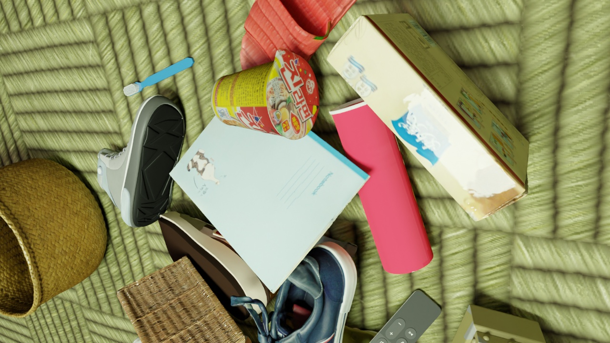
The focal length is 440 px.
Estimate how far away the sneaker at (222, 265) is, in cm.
73.2
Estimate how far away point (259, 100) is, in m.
0.500
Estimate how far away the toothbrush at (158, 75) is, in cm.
71.4
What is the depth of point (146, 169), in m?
0.715
